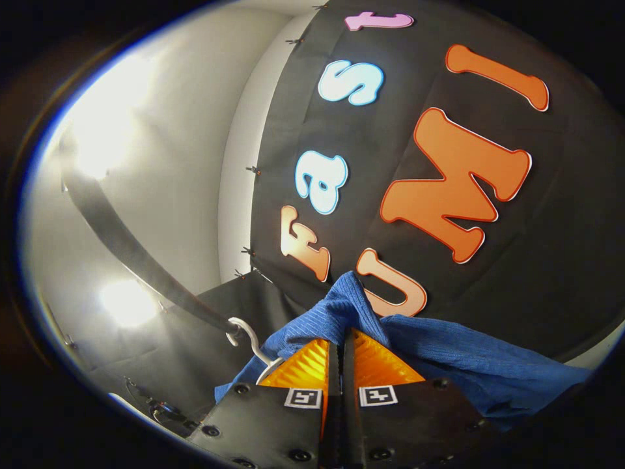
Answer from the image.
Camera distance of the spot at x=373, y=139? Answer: I'd estimate 515 mm.
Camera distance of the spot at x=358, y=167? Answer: I'd estimate 581 mm.
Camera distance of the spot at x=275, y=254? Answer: I'd estimate 1038 mm.
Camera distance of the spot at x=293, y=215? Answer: I'd estimate 869 mm.
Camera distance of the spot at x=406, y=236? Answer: I'd estimate 535 mm.
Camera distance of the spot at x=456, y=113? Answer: I'd estimate 321 mm.
